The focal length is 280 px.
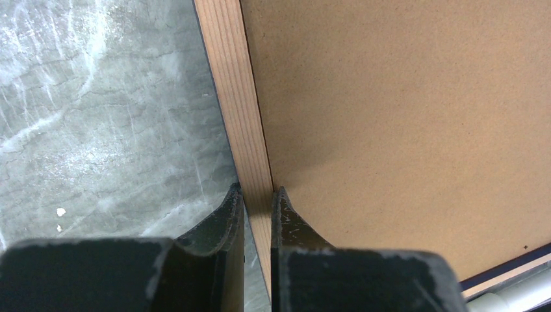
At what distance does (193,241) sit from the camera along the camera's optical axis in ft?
0.247

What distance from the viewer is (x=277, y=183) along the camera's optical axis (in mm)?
151

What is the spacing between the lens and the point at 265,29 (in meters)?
0.113

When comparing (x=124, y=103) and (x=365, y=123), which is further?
(x=365, y=123)

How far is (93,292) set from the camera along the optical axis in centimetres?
3.0

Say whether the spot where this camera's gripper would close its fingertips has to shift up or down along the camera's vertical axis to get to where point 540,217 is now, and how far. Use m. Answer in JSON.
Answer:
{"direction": "down", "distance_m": 0.038}

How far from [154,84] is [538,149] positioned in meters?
0.265

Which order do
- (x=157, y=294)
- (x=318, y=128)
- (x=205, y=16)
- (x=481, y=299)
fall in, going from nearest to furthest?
(x=157, y=294), (x=205, y=16), (x=318, y=128), (x=481, y=299)

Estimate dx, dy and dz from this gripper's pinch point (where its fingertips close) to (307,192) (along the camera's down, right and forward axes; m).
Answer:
(0.002, 0.024, 0.011)

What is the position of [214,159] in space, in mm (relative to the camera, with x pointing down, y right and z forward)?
(1, -31, 142)

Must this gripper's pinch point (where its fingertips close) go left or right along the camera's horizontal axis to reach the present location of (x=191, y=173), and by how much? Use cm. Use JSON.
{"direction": "left", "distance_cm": 3.6}

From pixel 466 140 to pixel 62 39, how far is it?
0.218 metres

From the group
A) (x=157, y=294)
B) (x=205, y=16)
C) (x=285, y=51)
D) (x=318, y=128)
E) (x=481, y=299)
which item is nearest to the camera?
(x=157, y=294)

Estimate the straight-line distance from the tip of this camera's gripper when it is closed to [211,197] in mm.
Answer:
29

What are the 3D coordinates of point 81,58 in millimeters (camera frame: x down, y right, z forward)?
(-37, -73, 105)

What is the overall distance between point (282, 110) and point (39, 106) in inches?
3.89

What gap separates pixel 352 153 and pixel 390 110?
0.030 metres

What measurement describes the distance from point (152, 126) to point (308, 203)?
94 millimetres

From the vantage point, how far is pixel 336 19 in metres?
0.119

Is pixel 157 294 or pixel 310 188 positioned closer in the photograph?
pixel 157 294

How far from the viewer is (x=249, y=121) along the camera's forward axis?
0.122 m

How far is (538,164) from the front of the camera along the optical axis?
0.216m

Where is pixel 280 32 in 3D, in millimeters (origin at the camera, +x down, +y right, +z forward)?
(-52, 2, 116)

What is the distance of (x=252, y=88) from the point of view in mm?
116

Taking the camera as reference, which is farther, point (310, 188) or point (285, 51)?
point (310, 188)

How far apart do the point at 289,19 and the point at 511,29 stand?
4.98 inches

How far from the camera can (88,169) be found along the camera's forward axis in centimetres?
12.5
